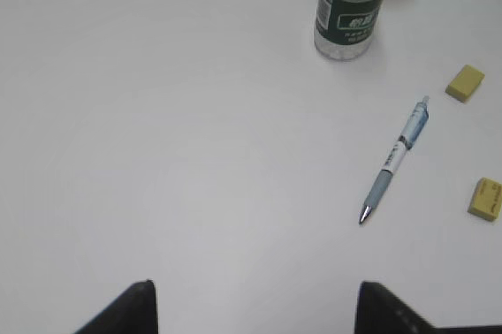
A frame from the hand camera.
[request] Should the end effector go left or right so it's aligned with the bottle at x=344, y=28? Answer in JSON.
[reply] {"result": "right"}
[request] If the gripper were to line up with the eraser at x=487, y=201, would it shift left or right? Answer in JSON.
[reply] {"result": "right"}
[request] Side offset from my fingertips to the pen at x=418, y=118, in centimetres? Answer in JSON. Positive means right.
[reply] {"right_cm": 15.9}
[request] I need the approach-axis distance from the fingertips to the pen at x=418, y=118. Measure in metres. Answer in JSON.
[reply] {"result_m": 0.311}
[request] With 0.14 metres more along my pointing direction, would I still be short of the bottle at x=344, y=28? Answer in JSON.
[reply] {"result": true}
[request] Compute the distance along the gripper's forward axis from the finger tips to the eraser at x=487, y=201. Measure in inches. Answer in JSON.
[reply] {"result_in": 9.8}
